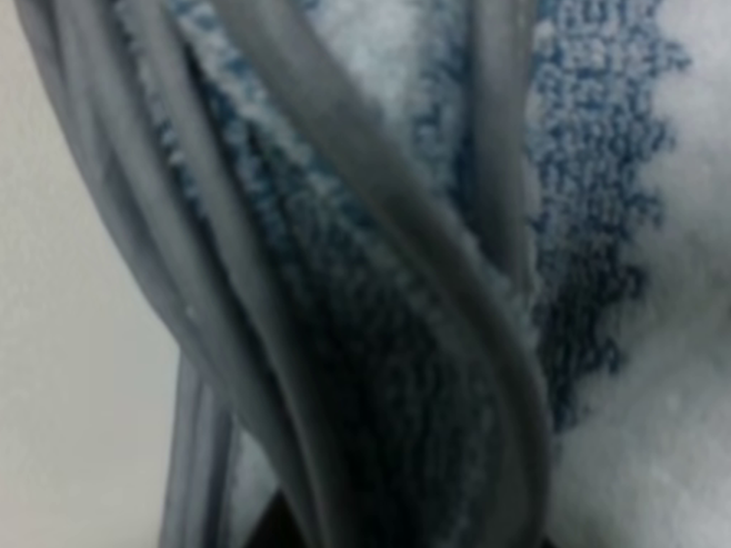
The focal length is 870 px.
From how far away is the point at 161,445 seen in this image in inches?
4.95

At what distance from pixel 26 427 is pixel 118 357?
15 mm

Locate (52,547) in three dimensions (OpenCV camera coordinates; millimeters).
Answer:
(-44, 38, 121)

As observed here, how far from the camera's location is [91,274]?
0.397 ft

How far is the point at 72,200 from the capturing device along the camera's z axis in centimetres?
12.0

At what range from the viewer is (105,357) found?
0.403 ft

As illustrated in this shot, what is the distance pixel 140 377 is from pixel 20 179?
0.032 metres

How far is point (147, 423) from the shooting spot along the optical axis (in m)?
0.125

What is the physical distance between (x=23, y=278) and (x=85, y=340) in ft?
0.039

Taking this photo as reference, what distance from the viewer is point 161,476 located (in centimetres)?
12.6

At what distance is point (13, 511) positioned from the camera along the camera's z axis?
119 mm

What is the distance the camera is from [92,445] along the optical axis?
0.404 ft

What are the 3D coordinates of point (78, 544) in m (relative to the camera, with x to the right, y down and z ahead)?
(-0.041, 0.038, 0.123)
